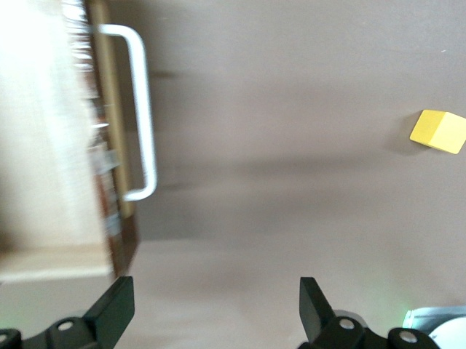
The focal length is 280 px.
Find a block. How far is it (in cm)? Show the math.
Location: (439, 130)
Edges: (434, 147), (446, 112)
Size in pixels = √((446 - 434)² + (147 - 112)²) = 37 px
Physical size ≈ 5.0 cm
Distance from the camera = focal length · physical size / size in pixels = 280 · 5.0 / 37 = 37.8 cm
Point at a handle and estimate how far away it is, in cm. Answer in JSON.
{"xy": [138, 65], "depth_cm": 26.8}
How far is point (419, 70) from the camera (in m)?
0.419
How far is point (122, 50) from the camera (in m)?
0.389
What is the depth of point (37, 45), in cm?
27.8
